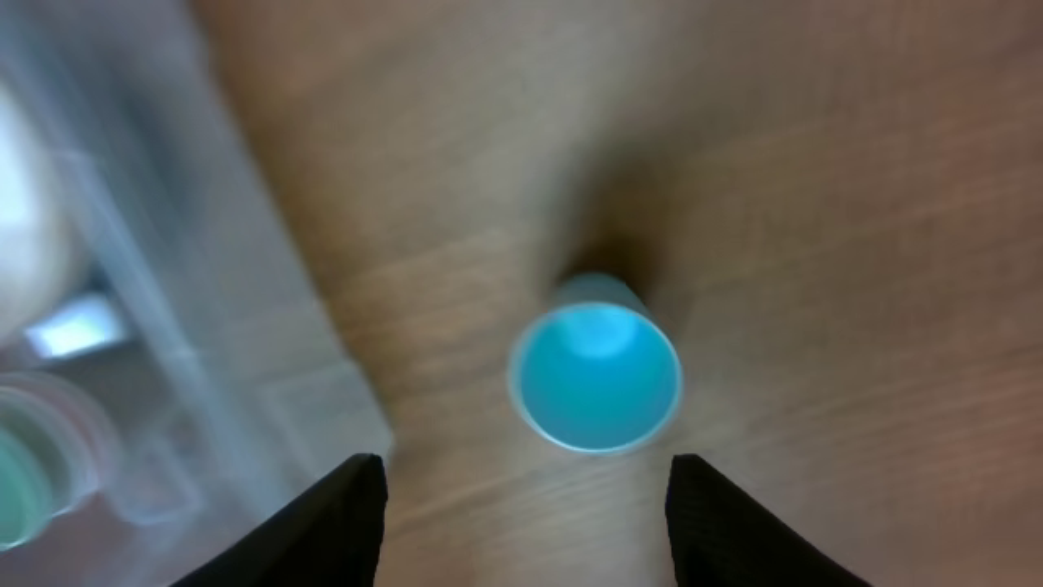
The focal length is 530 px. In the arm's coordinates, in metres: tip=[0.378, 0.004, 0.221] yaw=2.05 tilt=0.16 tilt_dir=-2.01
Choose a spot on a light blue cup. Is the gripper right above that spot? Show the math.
Light blue cup: pixel (595, 382)
Going straight down, the gripper lands at: (557, 237)
Offset right in the picture ~ 0.025 m
Offset up in the picture ~ -0.078 m
Picture right, in the arm's axes = (cos(yaw), sin(yaw)) = (cos(2.05), sin(2.05)) = (-0.461, 0.887)
Picture up, in the arm's axes = (-sin(yaw), cos(yaw)) = (-0.887, -0.461)
Move = offset right * picture right + offset up * picture up = 0.025 * (-0.461, 0.887) + (-0.078) * (-0.887, -0.461) = (0.058, 0.058) m
Goal = tip + move = (0.378, 0.004) + (0.058, 0.058) = (0.436, 0.062) m
Length of the move = sqrt(0.058**2 + 0.058**2) = 0.082 m
Lined up (within 0.02 m)? 0.082 >= 0.02, so no
